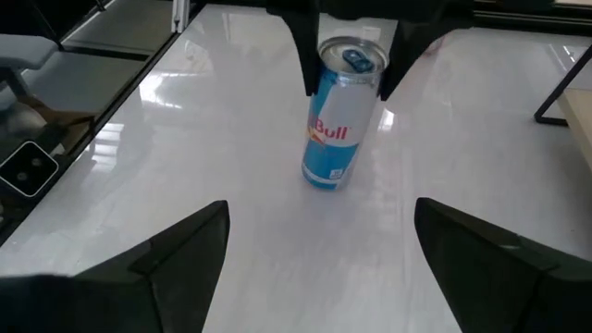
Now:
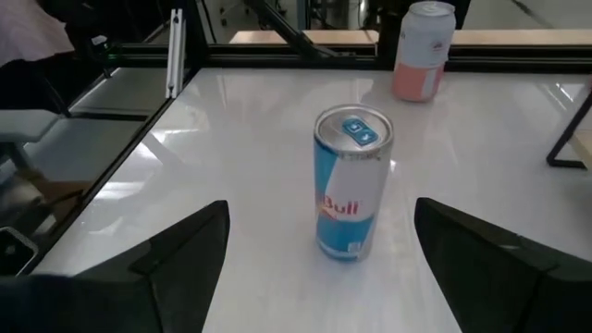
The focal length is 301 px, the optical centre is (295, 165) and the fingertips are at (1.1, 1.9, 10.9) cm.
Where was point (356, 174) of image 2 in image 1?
[350, 99]
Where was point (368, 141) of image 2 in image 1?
[364, 69]
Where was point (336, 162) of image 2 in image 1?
[332, 87]
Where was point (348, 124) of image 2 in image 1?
[347, 53]
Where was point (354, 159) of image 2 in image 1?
[350, 84]
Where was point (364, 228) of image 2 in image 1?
[348, 156]
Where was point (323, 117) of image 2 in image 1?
[326, 45]
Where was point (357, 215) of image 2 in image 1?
[344, 140]
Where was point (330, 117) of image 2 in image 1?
[332, 45]
